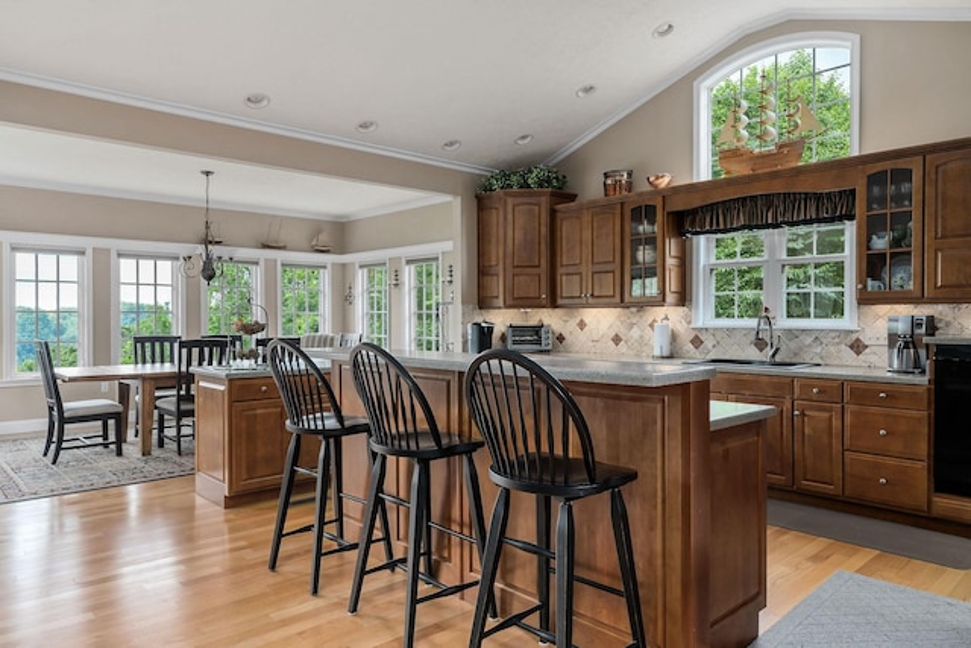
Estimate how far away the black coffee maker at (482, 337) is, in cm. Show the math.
Edges: (479, 321), (479, 353)
Real size ≈ 28.9 cm
Size in pixels = 353 − 321 = 32 px
Focal length ≈ 670 px
Depth = focal length × real size ÷ size in pixels = 670 × 28.9 ÷ 32 = 605.1 cm
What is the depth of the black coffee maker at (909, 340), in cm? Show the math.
Edges: (912, 315), (912, 373)
Real size ≈ 35.7 cm
Size in pixels = 373 − 315 = 58 px
Depth = focal length × real size ÷ size in pixels = 670 × 35.7 ÷ 58 = 412.4 cm
